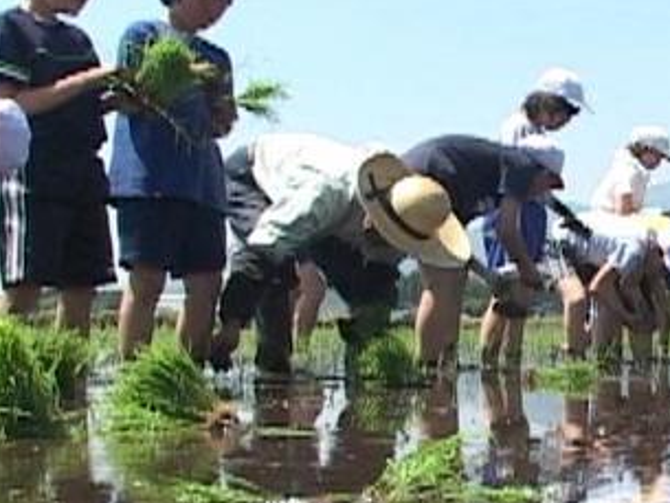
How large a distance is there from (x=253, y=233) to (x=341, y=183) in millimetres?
473

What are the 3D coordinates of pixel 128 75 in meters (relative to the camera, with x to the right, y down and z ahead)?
(-0.77, -0.65, 6.80)

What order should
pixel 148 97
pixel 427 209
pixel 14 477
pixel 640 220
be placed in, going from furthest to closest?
pixel 640 220, pixel 427 209, pixel 148 97, pixel 14 477

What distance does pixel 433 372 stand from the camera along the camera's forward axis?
909cm

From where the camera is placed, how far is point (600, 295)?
38.7 ft

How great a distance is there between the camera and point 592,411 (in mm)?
7505

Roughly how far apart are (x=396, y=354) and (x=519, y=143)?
1489mm

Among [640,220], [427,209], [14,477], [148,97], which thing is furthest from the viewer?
[640,220]

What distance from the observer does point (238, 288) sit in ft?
27.3

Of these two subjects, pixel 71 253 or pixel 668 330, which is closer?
pixel 71 253

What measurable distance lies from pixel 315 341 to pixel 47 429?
21.0ft

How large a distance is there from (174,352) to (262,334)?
3028mm

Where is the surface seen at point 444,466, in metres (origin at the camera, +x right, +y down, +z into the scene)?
(0.27, 0.53, 4.41)

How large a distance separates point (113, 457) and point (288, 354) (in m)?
4.14

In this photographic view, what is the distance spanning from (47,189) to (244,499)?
2760 mm

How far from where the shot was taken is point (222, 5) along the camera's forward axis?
24.3ft

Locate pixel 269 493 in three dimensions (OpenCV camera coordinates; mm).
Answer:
(-161, 590, 4403)

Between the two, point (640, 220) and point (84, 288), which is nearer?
point (84, 288)

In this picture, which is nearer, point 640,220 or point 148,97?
point 148,97

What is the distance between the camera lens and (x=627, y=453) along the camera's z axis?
5.72 metres

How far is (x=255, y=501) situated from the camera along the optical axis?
420 cm

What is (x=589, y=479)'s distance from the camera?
4942mm

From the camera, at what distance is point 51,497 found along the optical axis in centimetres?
425
